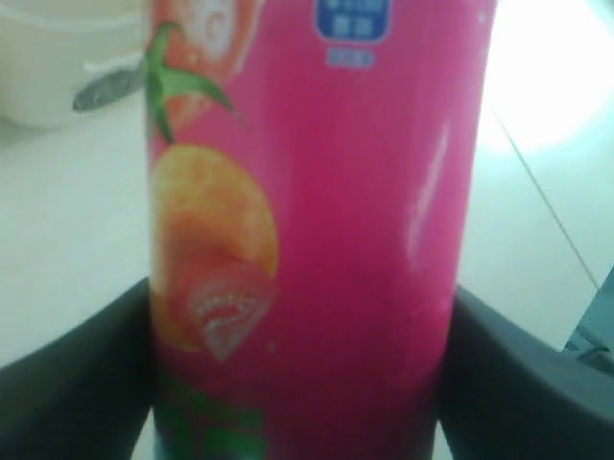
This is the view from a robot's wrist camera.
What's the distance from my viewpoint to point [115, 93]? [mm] 340 millimetres
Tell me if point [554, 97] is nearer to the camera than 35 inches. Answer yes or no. Yes
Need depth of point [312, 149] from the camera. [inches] 2.9 inches
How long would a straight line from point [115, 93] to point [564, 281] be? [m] 0.549 metres
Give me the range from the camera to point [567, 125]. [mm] 696 millimetres
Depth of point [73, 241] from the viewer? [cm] 33.8 centimetres
